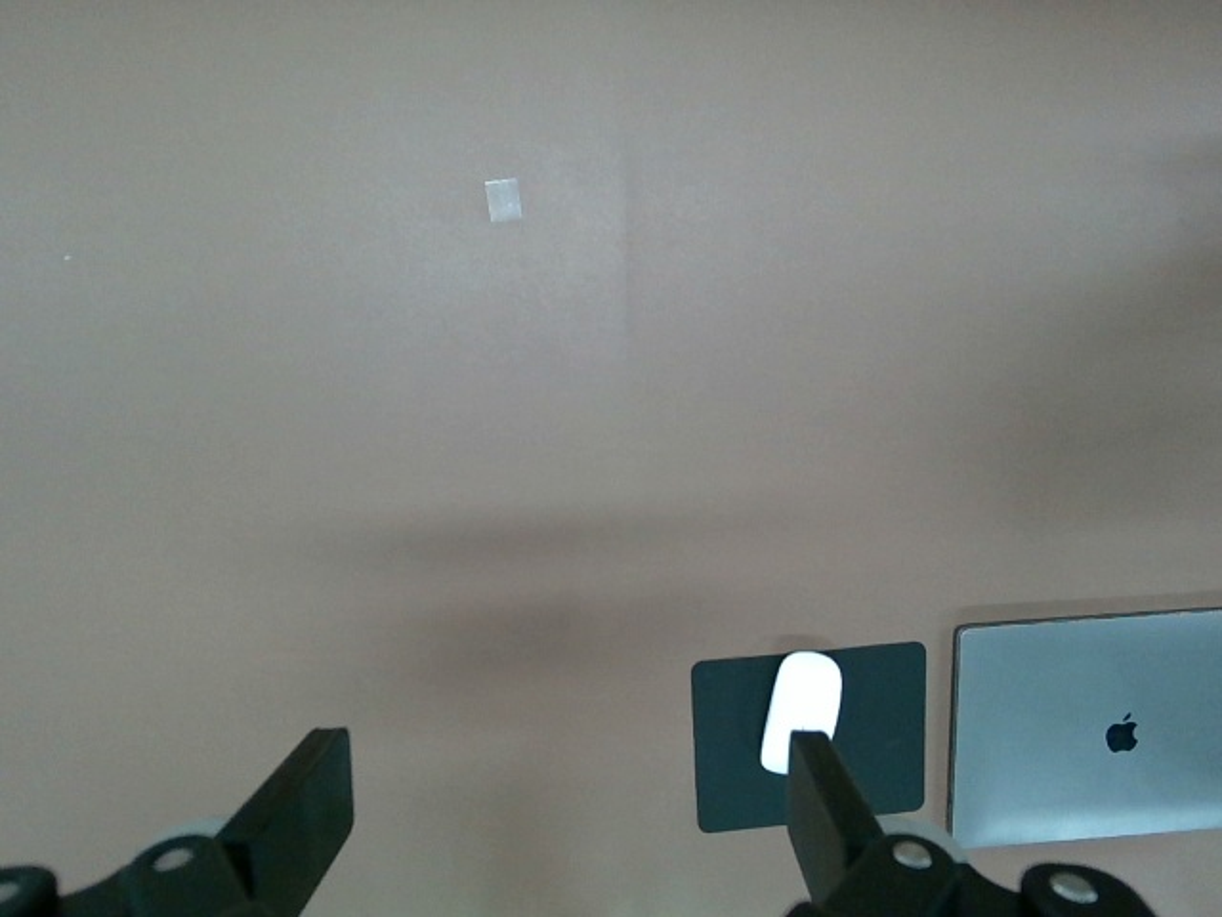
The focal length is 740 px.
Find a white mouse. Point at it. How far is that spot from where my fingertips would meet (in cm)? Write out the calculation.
Where the fingertips would meet: at (570, 746), depth ≈ 16.4 cm
White mouse: at (804, 692), depth ≈ 63.3 cm
Forward = object depth − fingertip depth = 63.3 − 16.4 = 46.9 cm
Right of the fingertips ≈ 17.1 cm
Down from the fingertips ≈ 13.1 cm
Distance = √(forward² + right² + down²) = √(46.9² + 17.1² + 13.1²) = 51.6 cm
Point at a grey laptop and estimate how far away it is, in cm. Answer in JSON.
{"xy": [1089, 717], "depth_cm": 66.2}
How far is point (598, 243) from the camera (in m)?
0.57
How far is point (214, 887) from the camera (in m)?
0.10
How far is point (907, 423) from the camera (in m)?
0.61
